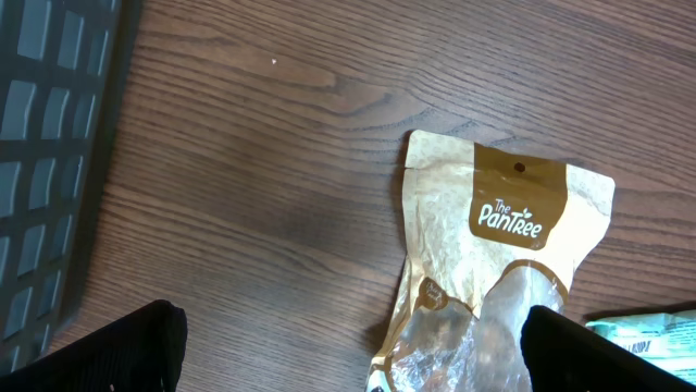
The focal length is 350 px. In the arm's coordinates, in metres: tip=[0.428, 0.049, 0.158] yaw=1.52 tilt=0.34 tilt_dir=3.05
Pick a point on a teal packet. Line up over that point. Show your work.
Teal packet: at (656, 335)
Where the gripper would land: (345, 217)
Error right in the image ~ 0.218 m
Error up in the image ~ -0.079 m
Image right, in the arm's axes = (cos(yaw), sin(yaw)) = (cos(1.52), sin(1.52)) = (0.051, 0.999)
Image up, in the arm's axes = (-sin(yaw), cos(yaw)) = (-0.999, 0.051)
Move = error right * image right + error up * image up = 0.218 * (0.051, 0.999) + (-0.079) * (-0.999, 0.051) = (0.090, 0.214) m
Goal = tip + move = (0.428, 0.049) + (0.090, 0.214) = (0.518, 0.263) m
Length of the move = sqrt(0.090**2 + 0.214**2) = 0.232 m
Lined up to begin with (within 0.02 m)? 0.232 >= 0.02, so no
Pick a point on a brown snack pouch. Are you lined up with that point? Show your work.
Brown snack pouch: at (508, 212)
Where the gripper would land: (345, 217)
Error right in the image ~ 0.106 m
Error up in the image ~ 0.008 m
Image right, in the arm's axes = (cos(yaw), sin(yaw)) = (cos(1.52), sin(1.52)) = (0.051, 0.999)
Image up, in the arm's axes = (-sin(yaw), cos(yaw)) = (-0.999, 0.051)
Move = error right * image right + error up * image up = 0.106 * (0.051, 0.999) + 0.008 * (-0.999, 0.051) = (-0.003, 0.106) m
Goal = tip + move = (0.428, 0.049) + (-0.003, 0.106) = (0.425, 0.155) m
Length of the move = sqrt((-0.003)**2 + 0.106**2) = 0.106 m
Lined up (within 0.02 m)? 0.106 >= 0.02, so no
